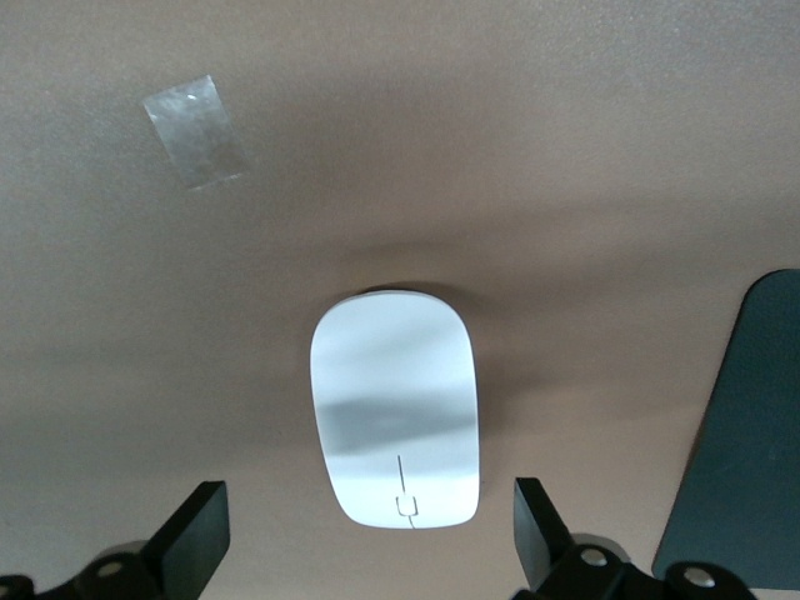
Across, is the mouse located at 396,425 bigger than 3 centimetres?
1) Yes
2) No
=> 1) Yes
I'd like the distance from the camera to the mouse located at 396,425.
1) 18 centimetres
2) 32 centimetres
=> 1) 18 centimetres
